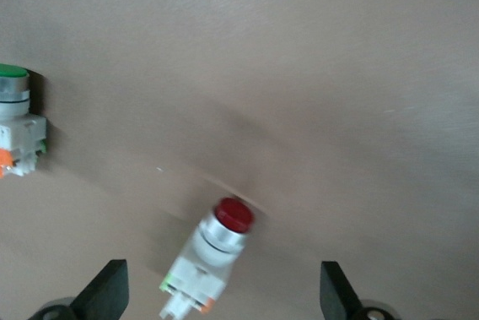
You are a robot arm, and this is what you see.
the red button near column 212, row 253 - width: 3 cm
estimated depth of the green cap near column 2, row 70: 18 cm
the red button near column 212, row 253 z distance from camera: 19 cm
